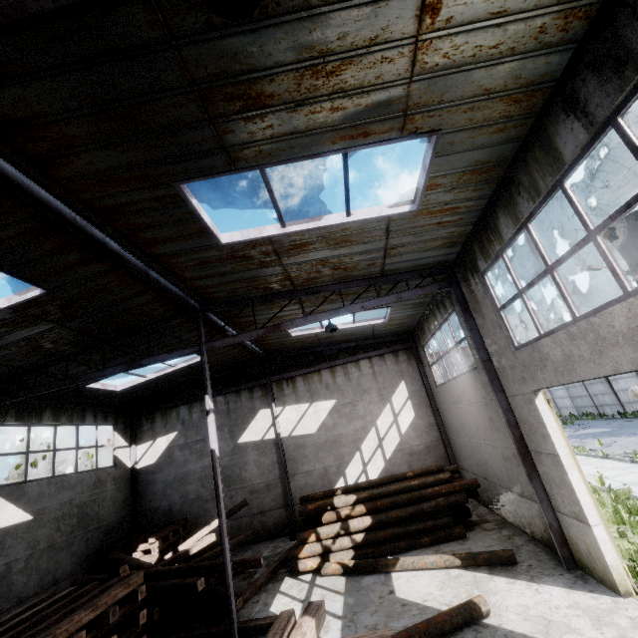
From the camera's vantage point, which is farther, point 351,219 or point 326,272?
point 326,272

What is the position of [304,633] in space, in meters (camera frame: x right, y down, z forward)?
(-0.18, 3.91, 3.96)

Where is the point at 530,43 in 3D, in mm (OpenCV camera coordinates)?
(2656, -3456, 4000)

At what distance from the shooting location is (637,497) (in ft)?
32.8

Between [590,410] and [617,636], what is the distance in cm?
3149

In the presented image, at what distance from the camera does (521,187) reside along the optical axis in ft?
19.0

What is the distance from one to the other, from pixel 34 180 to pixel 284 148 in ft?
13.0

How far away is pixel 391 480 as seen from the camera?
11.8 meters

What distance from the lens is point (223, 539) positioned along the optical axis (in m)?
8.08

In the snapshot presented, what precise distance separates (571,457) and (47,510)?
55.3 feet

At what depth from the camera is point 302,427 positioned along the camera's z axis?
53.7ft

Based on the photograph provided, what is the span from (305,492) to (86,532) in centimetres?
928

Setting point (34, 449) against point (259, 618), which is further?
point (34, 449)

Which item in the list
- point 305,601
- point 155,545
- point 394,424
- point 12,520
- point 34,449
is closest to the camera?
point 305,601

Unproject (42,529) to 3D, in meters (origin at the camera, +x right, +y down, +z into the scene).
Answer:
(-10.04, 7.65, 11.58)

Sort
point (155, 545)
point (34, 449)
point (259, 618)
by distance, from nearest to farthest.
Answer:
point (259, 618) < point (155, 545) < point (34, 449)

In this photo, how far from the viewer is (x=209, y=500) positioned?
15.8 metres

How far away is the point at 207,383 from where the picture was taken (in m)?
9.48

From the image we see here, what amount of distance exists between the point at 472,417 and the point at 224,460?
1201cm

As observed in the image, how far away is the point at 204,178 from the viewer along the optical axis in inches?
211

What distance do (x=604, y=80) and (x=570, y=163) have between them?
1072mm

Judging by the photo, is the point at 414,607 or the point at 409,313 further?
the point at 409,313

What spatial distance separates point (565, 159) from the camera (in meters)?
4.70
